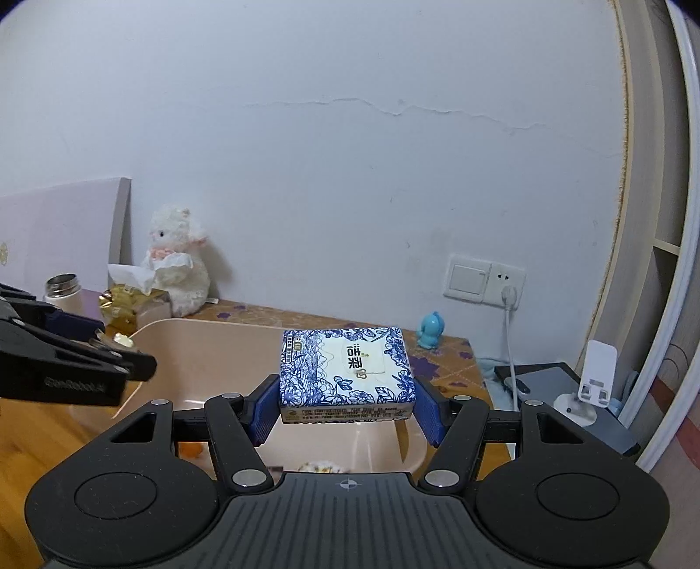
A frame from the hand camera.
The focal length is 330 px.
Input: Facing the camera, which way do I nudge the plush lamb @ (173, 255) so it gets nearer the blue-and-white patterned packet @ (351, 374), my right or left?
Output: Left
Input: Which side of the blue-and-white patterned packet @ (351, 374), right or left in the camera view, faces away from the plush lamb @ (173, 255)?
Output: Right
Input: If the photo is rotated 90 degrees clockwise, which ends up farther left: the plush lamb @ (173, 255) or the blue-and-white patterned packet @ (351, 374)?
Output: The blue-and-white patterned packet
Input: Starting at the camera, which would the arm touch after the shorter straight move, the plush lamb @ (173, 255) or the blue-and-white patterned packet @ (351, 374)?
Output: The blue-and-white patterned packet
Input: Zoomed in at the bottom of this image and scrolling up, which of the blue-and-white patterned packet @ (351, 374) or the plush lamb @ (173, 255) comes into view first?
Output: The blue-and-white patterned packet
